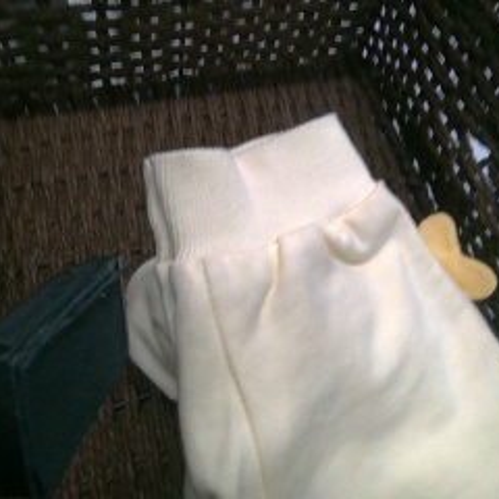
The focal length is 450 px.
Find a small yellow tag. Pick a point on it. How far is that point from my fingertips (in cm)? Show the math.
Where the fingertips would meet: at (309, 279), depth ≈ 11.4 cm
Small yellow tag: at (458, 263), depth ≈ 21.7 cm
Ahead = object depth − fingertip depth = 21.7 − 11.4 = 10.3 cm
Right of the fingertips ≈ 8.1 cm
Down from the fingertips ≈ -0.1 cm
Distance = √(ahead² + right² + down²) = √(10.3² + 8.1² + (-0.1)²) = 13.1 cm
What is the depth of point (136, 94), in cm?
28.0
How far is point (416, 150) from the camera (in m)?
0.275
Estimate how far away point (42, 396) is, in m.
0.063
